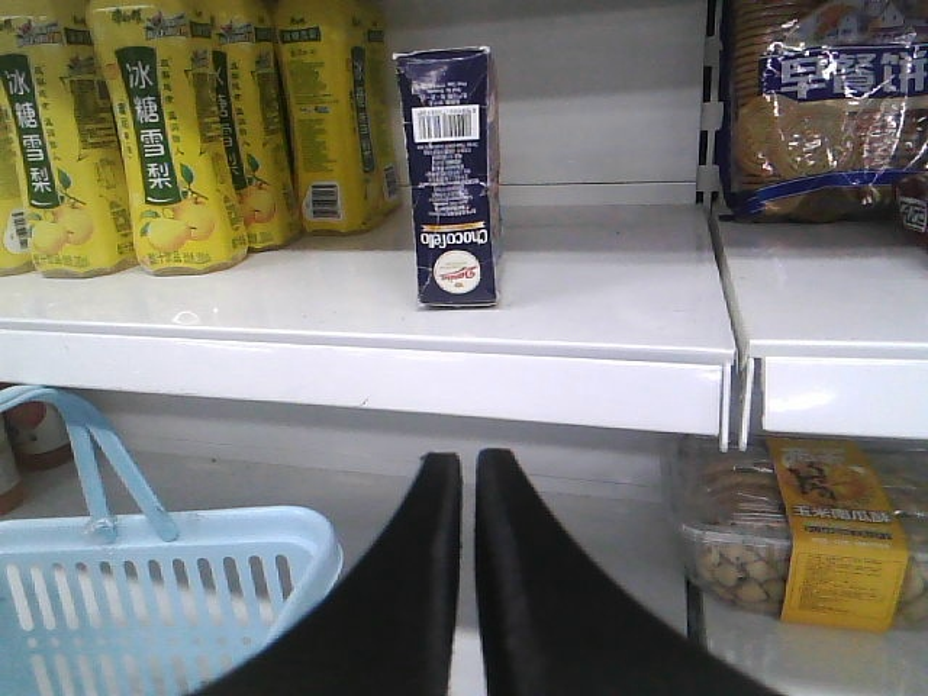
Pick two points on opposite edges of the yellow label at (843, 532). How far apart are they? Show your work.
Physical size ~ 7.5 cm
Edge pixels: (794, 537), (901, 528)
Size in the image = sqrt((901 - 794)**2 + (537 - 528)**2) = 107 px
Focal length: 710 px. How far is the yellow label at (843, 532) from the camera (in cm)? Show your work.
Distance from the camera = focal length * physical size / size in the image = 710 * 7.5 / 107 = 49.8 cm
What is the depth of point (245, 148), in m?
0.498
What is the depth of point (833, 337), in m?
0.280
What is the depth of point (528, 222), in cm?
57.2
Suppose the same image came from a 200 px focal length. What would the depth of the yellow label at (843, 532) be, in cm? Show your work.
Distance from the camera = focal length * physical size / size in the image = 200 * 7.5 / 107 = 14.0 cm
